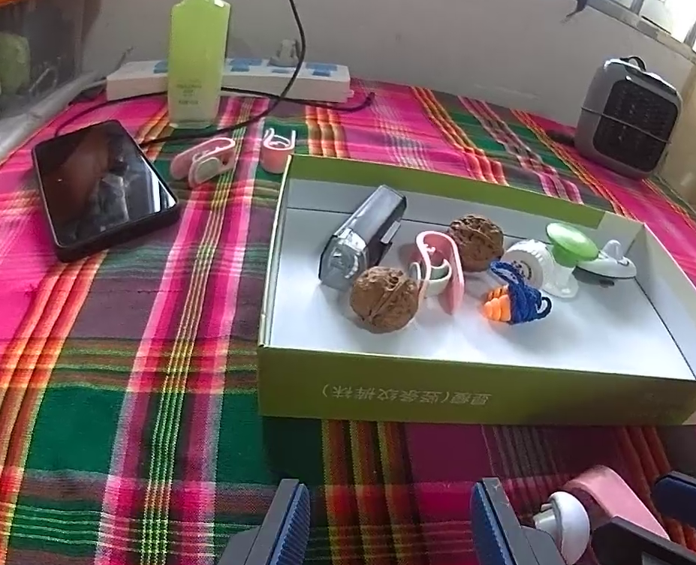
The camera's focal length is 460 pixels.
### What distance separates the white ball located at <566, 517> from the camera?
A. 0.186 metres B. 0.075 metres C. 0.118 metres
C

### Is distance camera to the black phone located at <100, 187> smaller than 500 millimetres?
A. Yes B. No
A

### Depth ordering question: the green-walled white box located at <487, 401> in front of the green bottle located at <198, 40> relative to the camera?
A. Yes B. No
A

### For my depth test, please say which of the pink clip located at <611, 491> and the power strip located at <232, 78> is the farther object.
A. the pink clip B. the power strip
B

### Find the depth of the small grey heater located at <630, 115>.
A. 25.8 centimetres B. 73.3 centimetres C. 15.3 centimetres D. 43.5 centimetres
D

